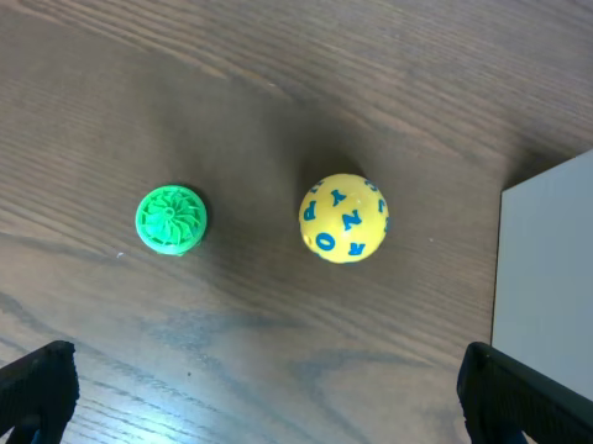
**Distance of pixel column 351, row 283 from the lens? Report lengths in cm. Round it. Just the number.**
33

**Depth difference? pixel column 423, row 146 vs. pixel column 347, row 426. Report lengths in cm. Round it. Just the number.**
7

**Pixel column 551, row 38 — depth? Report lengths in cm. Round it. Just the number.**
42

